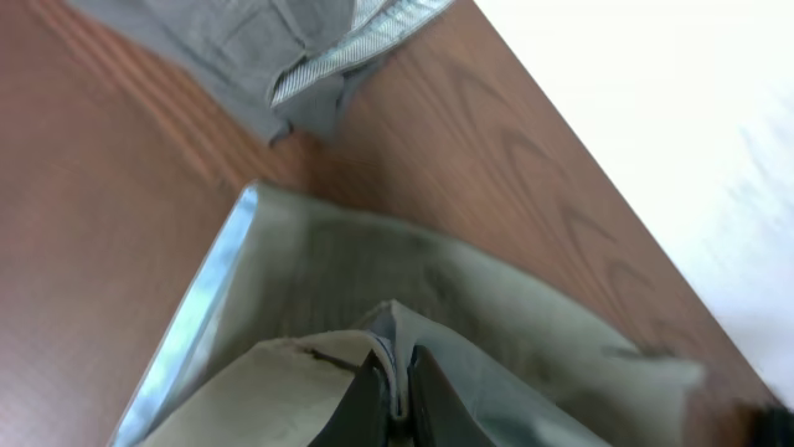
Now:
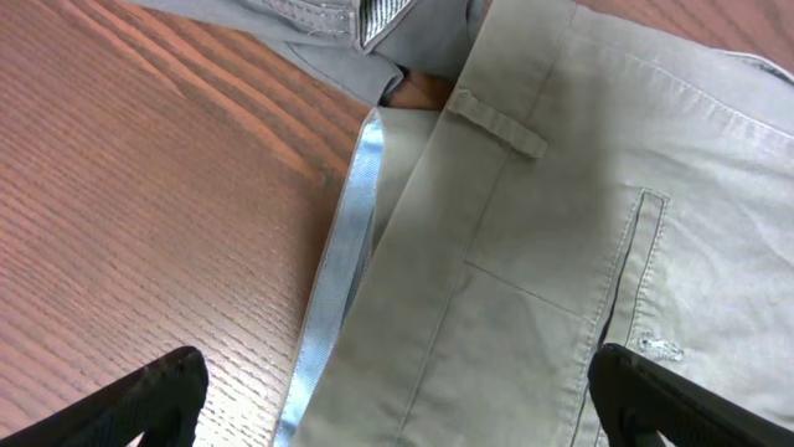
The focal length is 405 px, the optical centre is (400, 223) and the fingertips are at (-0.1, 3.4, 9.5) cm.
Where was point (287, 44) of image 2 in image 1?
[215, 87]
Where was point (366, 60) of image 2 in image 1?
[269, 112]
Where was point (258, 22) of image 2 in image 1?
[200, 70]
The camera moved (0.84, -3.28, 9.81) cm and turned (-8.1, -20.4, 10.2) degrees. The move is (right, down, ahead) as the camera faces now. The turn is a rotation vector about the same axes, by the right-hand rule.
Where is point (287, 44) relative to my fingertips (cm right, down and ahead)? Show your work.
In image 1: (215, 87)
Lens distortion: small
Without the rotation = (215, 87) rotated by (8.1, 20.4, -10.2) degrees = (341, 59)
Shift in x = 341 − 287 = 54 px
Pixels from centre = 341 − 400 = -59 px
Depth = (focal length × move right − pixels from centre × move ahead) / shift = (405 × 0.84 − (-59) × 9.81) / 54 = (340.2 − (-578.79)) / 54 = 918.99 / 54 = 17.0 cm
Right of the camera = (x − centre x) × depth / focal length = (287 − 400) × 17.0 / 405 = -4.7 cm
Down from the camera = (y − centre y) × depth / focal length = (44 − 223) × 17.0 / 405 = -7.5 cm
From the fingertips = (right, down, depth) − fingertips = (-4.7, -7.5, 17.0) − (-0.1, 3.4, 9.5) = (-4.6, -10.9, 7.5) cm
Would the fingertips close on that exact spot? no
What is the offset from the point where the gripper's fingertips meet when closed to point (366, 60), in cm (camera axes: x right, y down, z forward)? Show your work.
In image 1: (269, 112)
Lens distortion: small, but there's too little parallax to triangulate reliably
Estimated depth ≈ 16.5 cm
Right of the camera = (x − centre x) × depth / focal length = (366 − 400) × 16.5 / 405 = -1.4 cm
Down from the camera = (y − centre y) × depth / focal length = (60 − 223) × 16.5 / 405 = -6.6 cm
From the fingertips = (right, down, depth) − fingertips = (-1.4, -6.6, 16.5) − (-0.1, 3.4, 9.5) = (-1.3, -10.0, 7.0) cm
Would the fingertips close on that exact spot? no
